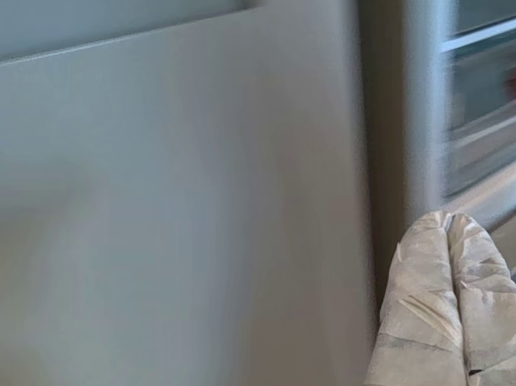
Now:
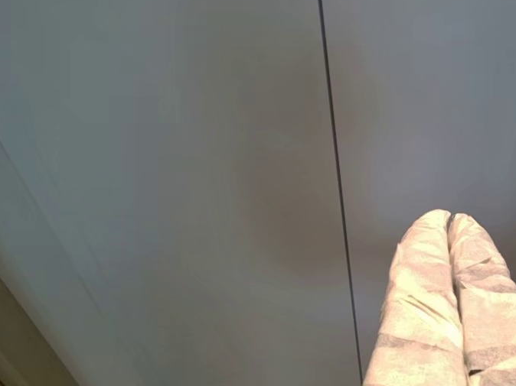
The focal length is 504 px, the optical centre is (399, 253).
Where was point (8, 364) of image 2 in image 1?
out of view
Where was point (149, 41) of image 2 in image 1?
out of view
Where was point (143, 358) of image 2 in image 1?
out of view
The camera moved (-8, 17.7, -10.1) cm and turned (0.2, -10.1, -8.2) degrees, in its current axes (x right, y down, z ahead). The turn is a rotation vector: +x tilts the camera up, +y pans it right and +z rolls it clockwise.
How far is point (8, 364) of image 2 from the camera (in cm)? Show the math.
In image 1: out of view, so can't triangulate
Estimated depth ≈ 77.0 cm
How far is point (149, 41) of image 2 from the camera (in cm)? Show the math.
In image 1: out of view, so can't triangulate
Estimated depth ≈ 62.3 cm
